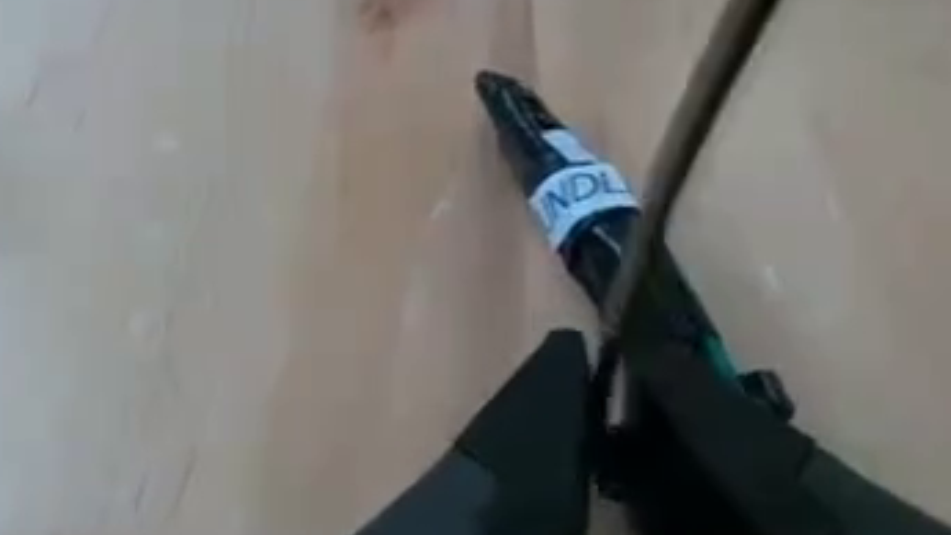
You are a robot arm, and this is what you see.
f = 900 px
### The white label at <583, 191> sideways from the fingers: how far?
left: 0.003 m

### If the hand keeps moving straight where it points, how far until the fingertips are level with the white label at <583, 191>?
~0.018 m

